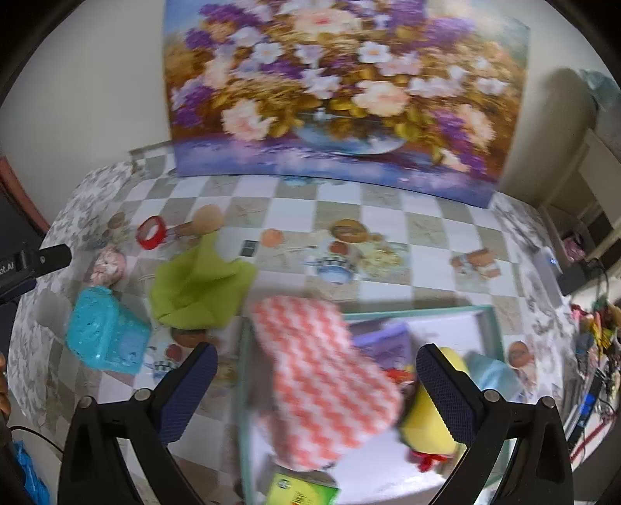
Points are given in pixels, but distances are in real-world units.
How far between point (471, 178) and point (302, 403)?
412mm

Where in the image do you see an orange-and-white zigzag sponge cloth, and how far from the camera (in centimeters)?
[326,373], 18.6 centimeters

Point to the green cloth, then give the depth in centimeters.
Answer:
[197,284], 26.4 centimeters

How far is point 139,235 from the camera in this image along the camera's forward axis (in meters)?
0.298

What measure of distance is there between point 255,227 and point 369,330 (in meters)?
0.205

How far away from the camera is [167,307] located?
0.249 m

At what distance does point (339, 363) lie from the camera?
20.3 cm

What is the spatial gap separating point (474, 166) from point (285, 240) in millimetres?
334

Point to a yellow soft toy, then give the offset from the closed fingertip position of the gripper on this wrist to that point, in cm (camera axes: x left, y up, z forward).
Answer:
(427, 424), offset (-9.4, -9.1, 2.8)

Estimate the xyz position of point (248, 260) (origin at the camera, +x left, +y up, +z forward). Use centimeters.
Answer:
(8.4, 1.6, 29.5)

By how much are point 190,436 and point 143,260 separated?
25.7cm

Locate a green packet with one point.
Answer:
(302, 490)

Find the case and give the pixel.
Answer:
(104,338)

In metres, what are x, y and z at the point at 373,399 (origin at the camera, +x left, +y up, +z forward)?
(-0.047, -0.102, 0.170)

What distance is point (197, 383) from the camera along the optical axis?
82 millimetres

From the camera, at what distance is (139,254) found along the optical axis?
0.300 metres

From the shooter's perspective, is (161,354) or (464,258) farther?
(464,258)

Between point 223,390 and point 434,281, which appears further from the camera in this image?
point 434,281

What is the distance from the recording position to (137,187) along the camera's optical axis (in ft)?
1.239

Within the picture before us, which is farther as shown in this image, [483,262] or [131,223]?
[131,223]

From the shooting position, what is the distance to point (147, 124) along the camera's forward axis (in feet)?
1.219

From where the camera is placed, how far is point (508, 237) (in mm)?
323
